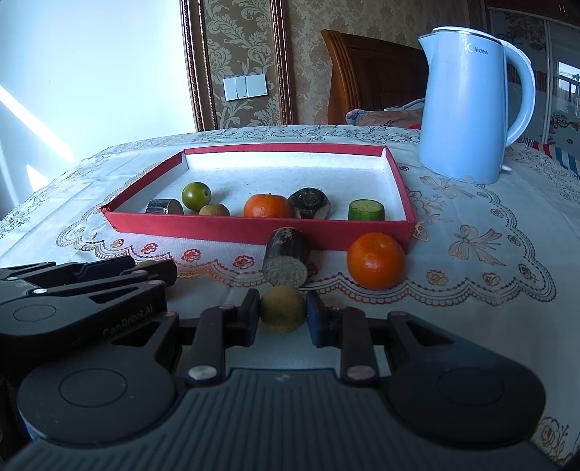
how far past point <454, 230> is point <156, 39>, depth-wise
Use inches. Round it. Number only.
19
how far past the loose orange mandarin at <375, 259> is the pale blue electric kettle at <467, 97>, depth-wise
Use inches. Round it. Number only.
4
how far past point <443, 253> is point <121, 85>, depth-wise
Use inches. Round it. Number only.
21
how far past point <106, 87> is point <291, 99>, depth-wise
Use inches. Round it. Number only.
13
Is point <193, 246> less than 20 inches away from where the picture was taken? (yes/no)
Yes
